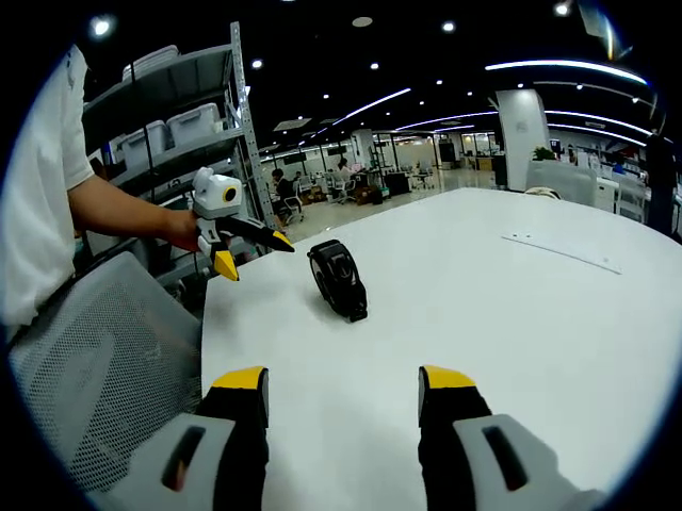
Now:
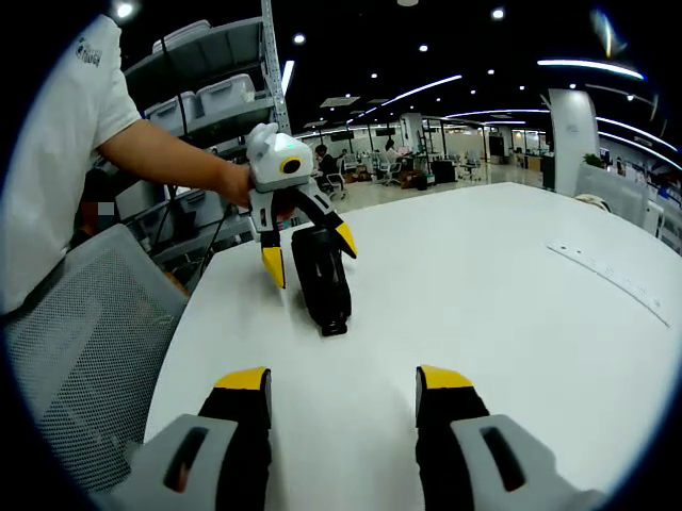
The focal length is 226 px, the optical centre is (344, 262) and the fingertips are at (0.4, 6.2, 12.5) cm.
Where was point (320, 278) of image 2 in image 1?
[344, 279]
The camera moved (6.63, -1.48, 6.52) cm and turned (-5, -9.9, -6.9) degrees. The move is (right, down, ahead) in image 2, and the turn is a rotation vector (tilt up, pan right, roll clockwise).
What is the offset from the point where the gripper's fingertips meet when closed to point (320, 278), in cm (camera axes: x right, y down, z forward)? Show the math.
Match in image 1: (344, 279)
Lens distortion: small
Corrected for the turn = (344, 279) rotated by (5, 9.9, 6.9) degrees = (382, 262)
Shift in x = 382 - 320 = 62 px
Pixels from centre = 382 - 344 = 38 px
Depth = (focal length · move right - pixels from centre · move ahead) / shift = (226 · 6.63 - 38 · 6.52) / 62 = (1498.38 - 247.76) / 62 = 1250.62 / 62 = 20.2 cm
Right of the camera = (x - centre x) · depth / focal length = (320 - 344) · 20.2 / 226 = -2.1 cm
Down from the camera = (y - centre y) · depth / focal length = (278 - 262) · 20.2 / 226 = 1.4 cm
From the fingertips = (right, down, depth) - fingertips = (-2.1, 1.4, 20.2) - (0.4, 6.2, 12.5) = (-2.5, -4.8, 7.7) cm
If I closed now, would that point be between the fingertips? no
